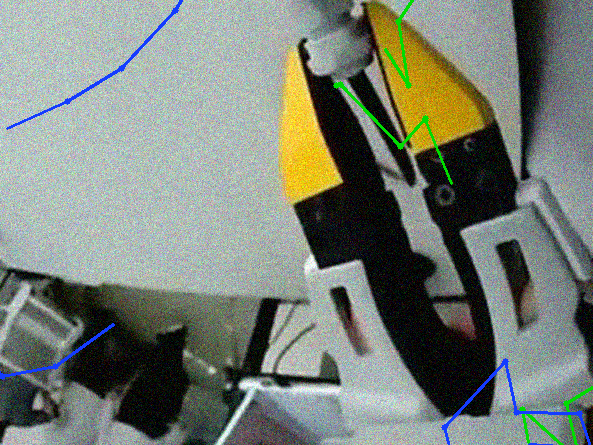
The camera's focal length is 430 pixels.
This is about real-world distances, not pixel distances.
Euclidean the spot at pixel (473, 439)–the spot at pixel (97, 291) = 10.9 ft
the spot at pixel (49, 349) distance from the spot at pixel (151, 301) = 2.7 ft
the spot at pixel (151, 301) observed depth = 9.3 ft
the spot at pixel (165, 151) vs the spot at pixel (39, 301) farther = The spot at pixel (39, 301)
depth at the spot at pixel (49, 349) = 7.6 ft
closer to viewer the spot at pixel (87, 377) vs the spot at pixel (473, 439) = The spot at pixel (473, 439)
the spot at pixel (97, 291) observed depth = 9.8 ft
